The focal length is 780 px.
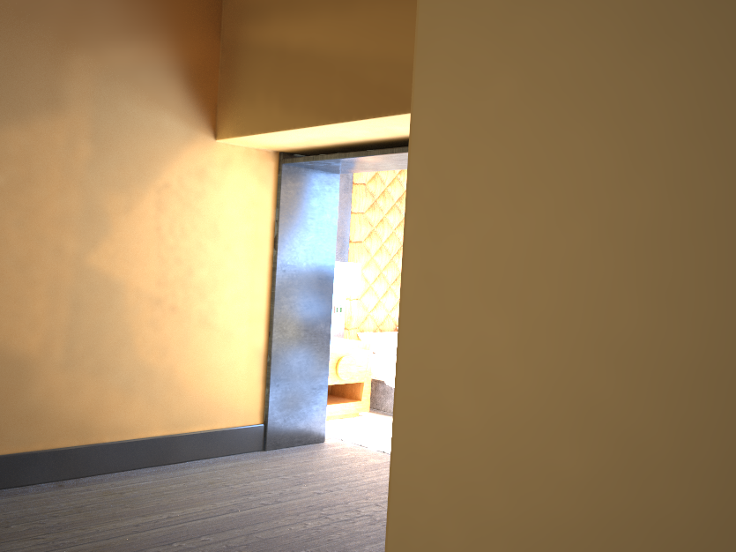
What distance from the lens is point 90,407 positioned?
4.79 m

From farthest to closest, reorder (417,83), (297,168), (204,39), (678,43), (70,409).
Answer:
(297,168), (204,39), (70,409), (417,83), (678,43)

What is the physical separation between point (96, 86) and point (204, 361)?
1.92 metres

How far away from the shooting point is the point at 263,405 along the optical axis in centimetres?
574

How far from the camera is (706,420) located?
595mm

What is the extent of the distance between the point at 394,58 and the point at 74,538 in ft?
9.55

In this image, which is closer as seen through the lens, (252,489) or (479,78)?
(479,78)

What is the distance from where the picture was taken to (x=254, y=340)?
5651 millimetres

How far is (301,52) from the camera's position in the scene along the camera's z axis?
4.72 metres

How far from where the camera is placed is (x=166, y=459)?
5159mm

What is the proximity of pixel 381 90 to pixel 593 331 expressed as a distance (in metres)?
3.72

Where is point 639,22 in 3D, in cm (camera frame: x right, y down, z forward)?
(22, -21, 65)

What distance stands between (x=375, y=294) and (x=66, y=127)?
4124 mm

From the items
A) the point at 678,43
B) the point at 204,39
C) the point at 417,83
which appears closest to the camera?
the point at 678,43

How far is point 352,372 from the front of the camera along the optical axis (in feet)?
23.1

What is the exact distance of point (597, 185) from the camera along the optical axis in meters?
0.67

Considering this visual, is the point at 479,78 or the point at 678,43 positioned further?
the point at 479,78

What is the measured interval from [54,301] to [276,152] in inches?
76.4

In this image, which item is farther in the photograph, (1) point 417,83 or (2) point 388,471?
(2) point 388,471

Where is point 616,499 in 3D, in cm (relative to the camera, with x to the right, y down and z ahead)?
(20, 18, 64)

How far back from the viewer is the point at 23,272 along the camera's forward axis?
14.7ft

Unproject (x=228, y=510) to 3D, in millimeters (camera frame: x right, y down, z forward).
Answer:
(-771, 1300, 4301)

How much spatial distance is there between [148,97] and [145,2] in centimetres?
59
